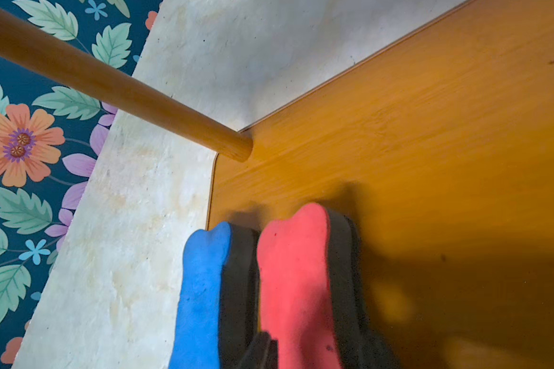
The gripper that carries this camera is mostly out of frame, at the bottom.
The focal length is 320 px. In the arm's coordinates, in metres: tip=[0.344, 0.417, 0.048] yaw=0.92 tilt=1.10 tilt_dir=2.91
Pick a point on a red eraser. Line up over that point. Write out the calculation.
Red eraser: at (302, 282)
Going straight down, the gripper lands at: (317, 347)
Gap right in the image: about -0.007 m
Gap up in the image: about 0.019 m
Image right, in the arm's axes = (cos(yaw), sin(yaw)) = (cos(0.92), sin(0.92)) = (0.606, 0.796)
Image up, in the arm's axes = (-sin(yaw), cos(yaw)) = (-0.796, 0.606)
Move = gap right * image right + gap up * image up = -0.007 * (0.606, 0.796) + 0.019 * (-0.796, 0.606) = (-0.019, 0.006) m
New position = tip + move = (0.344, 0.417) + (-0.019, 0.006) = (0.325, 0.423) m
Distance to move = sqrt((-0.019)^2 + 0.006^2) = 0.01992 m
Lined up before moving (within 0.02 m)? 0.01992 < 0.02, so yes
